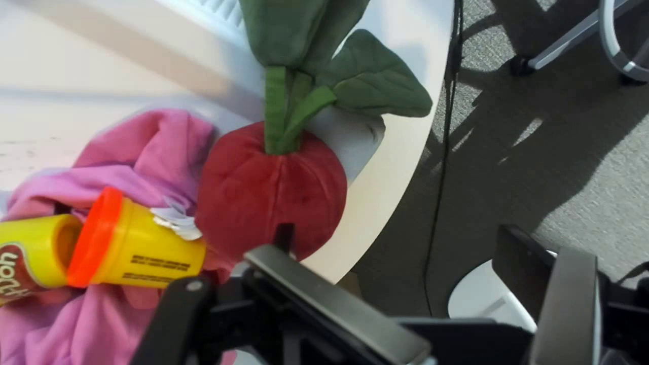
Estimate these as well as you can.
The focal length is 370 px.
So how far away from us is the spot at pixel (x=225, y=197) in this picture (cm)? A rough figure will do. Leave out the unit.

17

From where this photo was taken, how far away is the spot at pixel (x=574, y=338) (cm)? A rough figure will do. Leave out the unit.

8

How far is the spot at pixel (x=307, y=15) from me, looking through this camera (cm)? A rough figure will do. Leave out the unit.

17

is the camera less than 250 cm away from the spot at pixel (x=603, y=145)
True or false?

True.

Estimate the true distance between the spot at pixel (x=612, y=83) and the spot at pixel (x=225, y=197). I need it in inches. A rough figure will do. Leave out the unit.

59

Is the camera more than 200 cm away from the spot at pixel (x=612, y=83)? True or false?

False.

